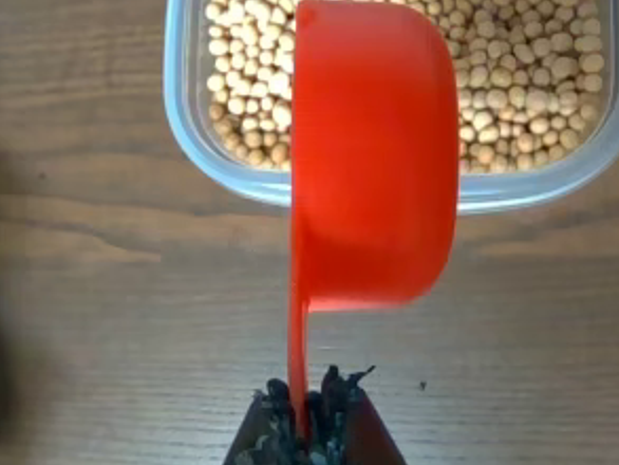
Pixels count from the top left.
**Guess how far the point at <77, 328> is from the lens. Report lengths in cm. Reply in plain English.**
In this image, the depth of the point at <77, 328> is roughly 32.7cm.

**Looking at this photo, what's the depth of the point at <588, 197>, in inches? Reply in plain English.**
Relative to the camera, the point at <588, 197> sits at a depth of 10.8in.

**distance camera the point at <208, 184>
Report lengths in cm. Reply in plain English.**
The point at <208, 184> lies at roughly 31.4cm from the camera.

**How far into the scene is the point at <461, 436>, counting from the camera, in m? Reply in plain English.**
The estimated depth of the point at <461, 436> from the camera is 0.283m.

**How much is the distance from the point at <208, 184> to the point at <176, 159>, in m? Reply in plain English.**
The distance of the point at <208, 184> from the point at <176, 159> is about 0.020m.

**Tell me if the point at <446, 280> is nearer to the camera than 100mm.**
No.

